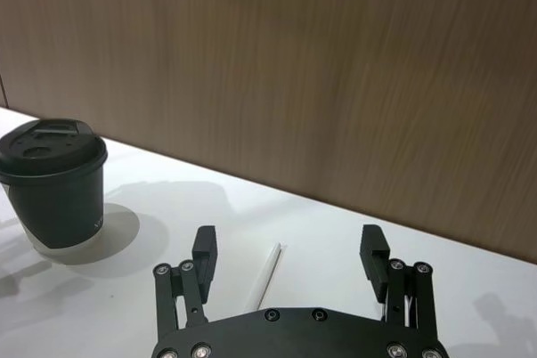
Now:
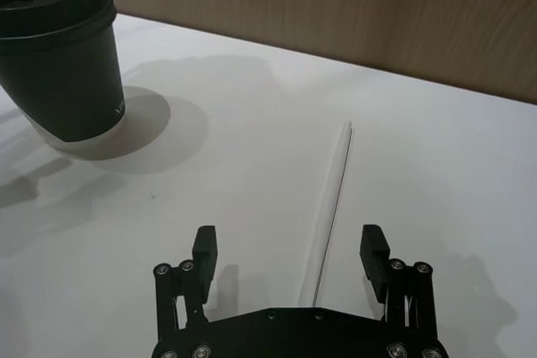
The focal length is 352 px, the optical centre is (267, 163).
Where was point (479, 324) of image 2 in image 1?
out of view
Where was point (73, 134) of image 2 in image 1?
[58, 242]
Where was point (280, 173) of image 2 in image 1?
[219, 282]
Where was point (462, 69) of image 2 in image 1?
[375, 202]
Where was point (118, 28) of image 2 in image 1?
[109, 152]
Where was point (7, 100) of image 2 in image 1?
[8, 210]
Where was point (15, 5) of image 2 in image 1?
[39, 154]
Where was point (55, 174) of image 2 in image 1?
[36, 274]
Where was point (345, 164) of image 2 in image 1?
[272, 277]
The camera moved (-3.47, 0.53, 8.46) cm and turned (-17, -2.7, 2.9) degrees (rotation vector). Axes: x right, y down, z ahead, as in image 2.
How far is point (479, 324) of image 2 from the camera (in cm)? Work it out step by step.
Match in image 1: out of view, so can't triangulate
Estimated depth ≈ 18.7 cm
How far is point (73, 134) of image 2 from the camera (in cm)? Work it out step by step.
Match in image 1: (58, 242)
Lens distortion: small
With the camera's turn undone = (58, 242) rotated by (17, 2.7, -2.9) degrees = (86, 145)
Disparity in x = 86 - 73 = 13 px
Pixels from centre = 86 - 267 = -181 px
Depth = (focal length * move right - pixels from centre * move ahead) / disparity = (352 * (-3.47) - (-181) * 8.46) / 13 = (-1221.44 - (-1531.26)) / 13 = 309.82 / 13 = 23.8 cm
